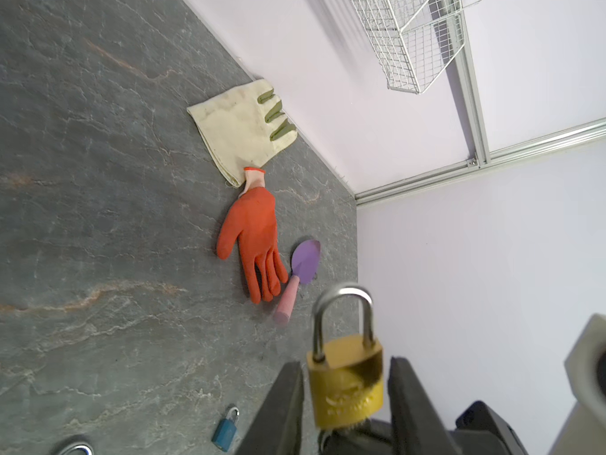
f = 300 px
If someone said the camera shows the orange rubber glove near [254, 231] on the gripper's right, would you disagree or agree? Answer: disagree
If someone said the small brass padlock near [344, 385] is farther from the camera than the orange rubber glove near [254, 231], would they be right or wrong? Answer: wrong
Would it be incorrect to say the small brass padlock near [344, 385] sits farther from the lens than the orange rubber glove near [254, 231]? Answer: yes
